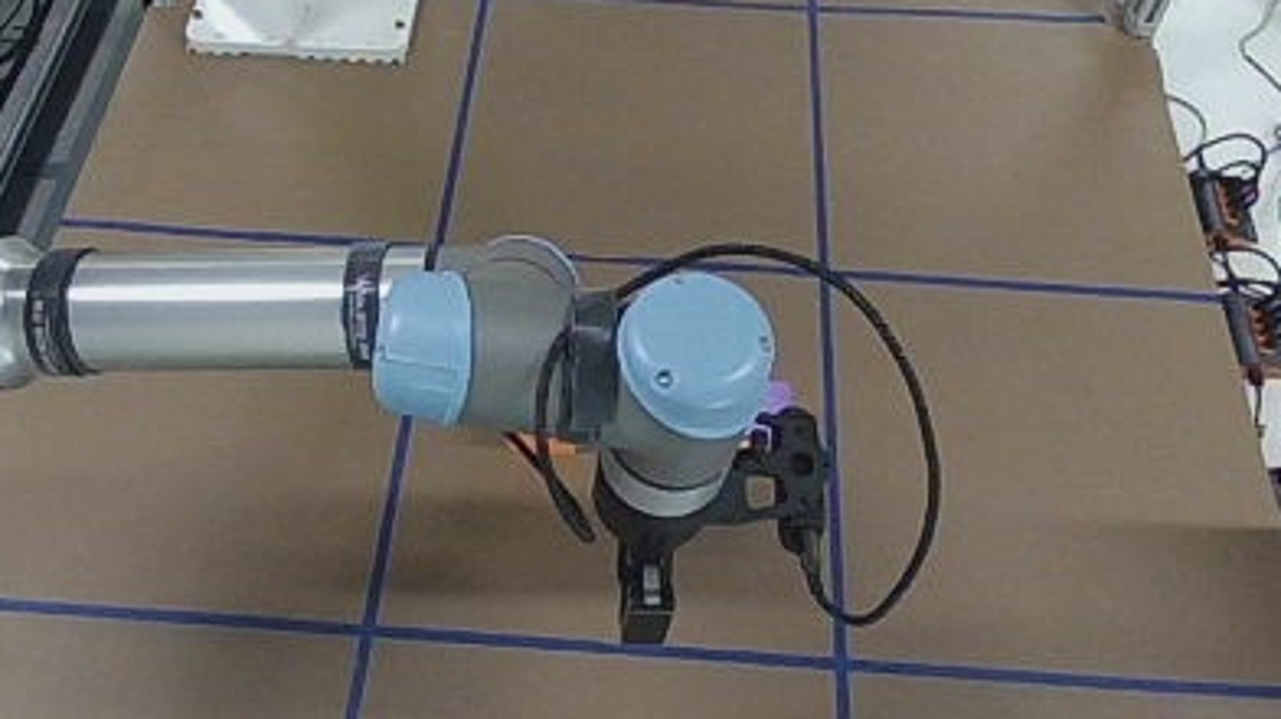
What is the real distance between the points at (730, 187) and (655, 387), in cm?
76.5
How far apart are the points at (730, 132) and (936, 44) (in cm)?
29.4
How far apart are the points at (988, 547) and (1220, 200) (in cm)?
57.7
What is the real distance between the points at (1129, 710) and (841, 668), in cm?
23.3
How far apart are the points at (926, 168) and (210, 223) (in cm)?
77.0
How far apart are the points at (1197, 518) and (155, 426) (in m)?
0.96
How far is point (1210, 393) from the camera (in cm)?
115.4
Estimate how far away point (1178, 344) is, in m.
1.18
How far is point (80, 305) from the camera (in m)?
0.71
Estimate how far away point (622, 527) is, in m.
0.71
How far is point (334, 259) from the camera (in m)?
0.72
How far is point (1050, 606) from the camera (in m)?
1.03
